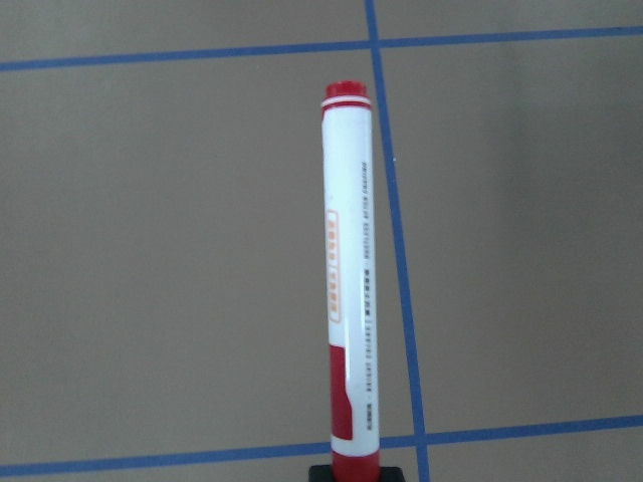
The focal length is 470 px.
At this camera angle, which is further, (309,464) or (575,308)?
(575,308)

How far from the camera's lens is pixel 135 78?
0.464 m

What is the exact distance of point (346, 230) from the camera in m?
0.145

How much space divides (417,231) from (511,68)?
20.1 cm

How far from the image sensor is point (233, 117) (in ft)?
1.519

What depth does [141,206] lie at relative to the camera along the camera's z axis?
0.447 meters

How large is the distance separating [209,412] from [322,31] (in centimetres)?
38.9

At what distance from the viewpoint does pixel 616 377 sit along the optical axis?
1.466 ft

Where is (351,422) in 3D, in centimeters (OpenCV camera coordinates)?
(0.9, 5.6, 14.6)

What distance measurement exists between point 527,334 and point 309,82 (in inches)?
12.91

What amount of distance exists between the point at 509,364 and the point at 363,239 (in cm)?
36.0

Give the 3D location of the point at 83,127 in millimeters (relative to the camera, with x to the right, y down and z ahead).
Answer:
(-232, -114, 455)

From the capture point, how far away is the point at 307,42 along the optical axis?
18.78 inches

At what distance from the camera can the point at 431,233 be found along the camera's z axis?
0.457 metres

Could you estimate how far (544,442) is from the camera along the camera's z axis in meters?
0.435

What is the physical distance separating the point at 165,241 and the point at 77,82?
0.603 ft

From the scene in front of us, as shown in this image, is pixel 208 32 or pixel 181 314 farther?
pixel 208 32

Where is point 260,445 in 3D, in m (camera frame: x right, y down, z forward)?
(-0.055, 0.183, 0.422)

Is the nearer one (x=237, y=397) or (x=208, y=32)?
(x=237, y=397)

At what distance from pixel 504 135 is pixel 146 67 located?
1.206 ft

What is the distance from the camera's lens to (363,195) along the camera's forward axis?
0.146 meters
